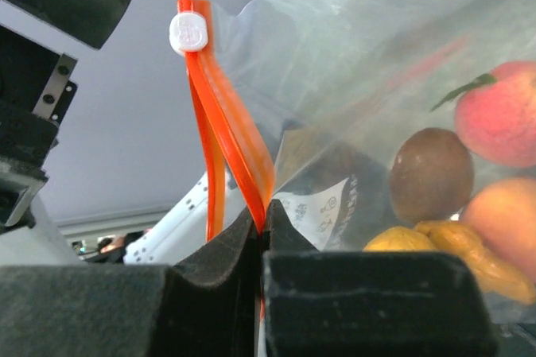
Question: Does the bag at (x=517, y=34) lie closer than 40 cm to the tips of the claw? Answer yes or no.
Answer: Yes.

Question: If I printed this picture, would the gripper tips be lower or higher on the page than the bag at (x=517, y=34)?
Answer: Lower.

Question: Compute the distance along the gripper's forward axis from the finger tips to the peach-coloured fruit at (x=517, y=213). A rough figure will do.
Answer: 0.05 m.

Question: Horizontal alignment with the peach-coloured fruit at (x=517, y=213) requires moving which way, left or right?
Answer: Right.

